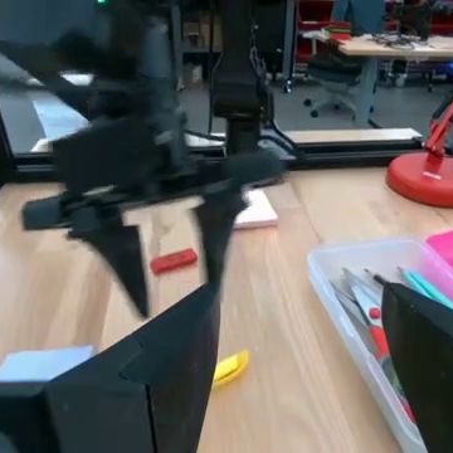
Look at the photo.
Q1. How far must I push the gripper forward so the fingertips line up with the red eraser at pixel (181,258)?
A1. 30.5 cm

Q2. Could you work out how far sideways the hand must move to line up with the red eraser at pixel (181,258)?
A2. left 9.7 cm

